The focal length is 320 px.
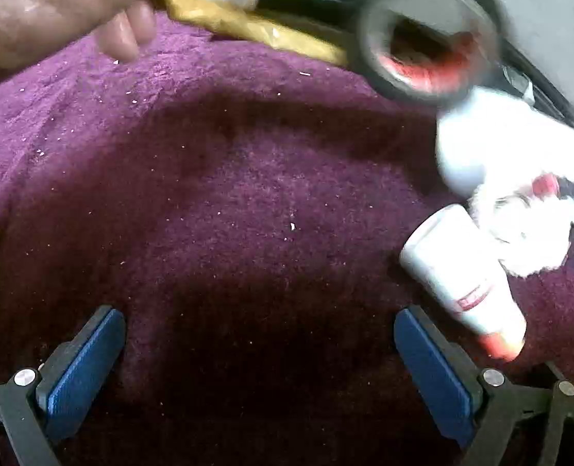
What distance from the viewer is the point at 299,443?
9.0 centimetres

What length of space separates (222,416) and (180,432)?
1.6cm

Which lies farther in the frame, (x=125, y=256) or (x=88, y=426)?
(x=125, y=256)

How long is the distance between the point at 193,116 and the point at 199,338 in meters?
0.13

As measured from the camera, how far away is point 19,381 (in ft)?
0.17

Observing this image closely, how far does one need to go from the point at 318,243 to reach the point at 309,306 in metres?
0.03

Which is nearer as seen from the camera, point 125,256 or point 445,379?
point 445,379

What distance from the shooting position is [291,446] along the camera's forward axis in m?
0.09

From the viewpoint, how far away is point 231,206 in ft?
0.46

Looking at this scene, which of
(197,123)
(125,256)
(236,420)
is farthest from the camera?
(197,123)

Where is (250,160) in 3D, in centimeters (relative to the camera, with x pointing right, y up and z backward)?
(-1.8, 3.6, -15.6)

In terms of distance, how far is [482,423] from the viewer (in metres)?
0.05

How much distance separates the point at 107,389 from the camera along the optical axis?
91 mm

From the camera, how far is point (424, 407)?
3.84 inches

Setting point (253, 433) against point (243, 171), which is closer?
point (253, 433)

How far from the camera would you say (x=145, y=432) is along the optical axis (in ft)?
0.28

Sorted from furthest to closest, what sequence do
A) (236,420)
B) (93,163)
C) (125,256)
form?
(93,163), (125,256), (236,420)

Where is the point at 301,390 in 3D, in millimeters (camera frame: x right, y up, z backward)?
(6, -54, -100)

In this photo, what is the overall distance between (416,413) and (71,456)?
12.8 cm

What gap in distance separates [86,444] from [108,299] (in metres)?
0.06

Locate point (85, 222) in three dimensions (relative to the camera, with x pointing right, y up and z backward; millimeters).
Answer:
(-95, 4, -128)

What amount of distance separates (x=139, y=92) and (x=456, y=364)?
23.0 centimetres

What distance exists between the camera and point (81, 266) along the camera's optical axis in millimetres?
116
